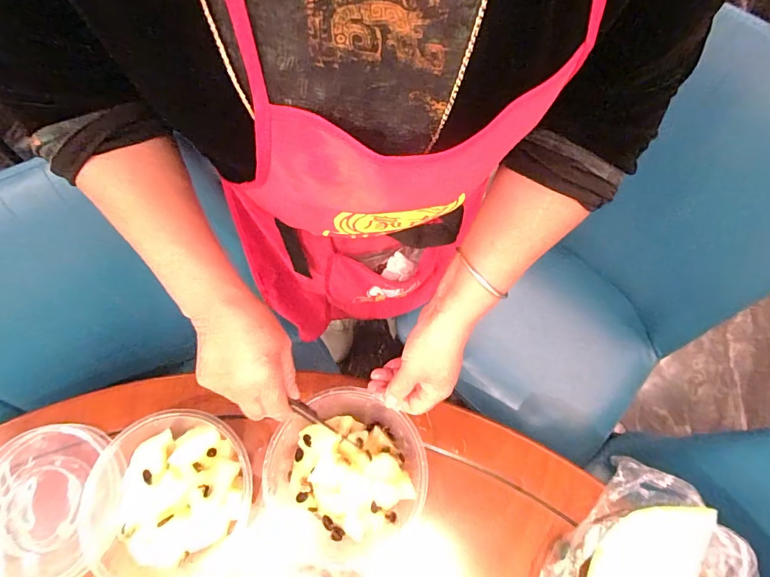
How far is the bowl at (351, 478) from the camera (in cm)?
47.5
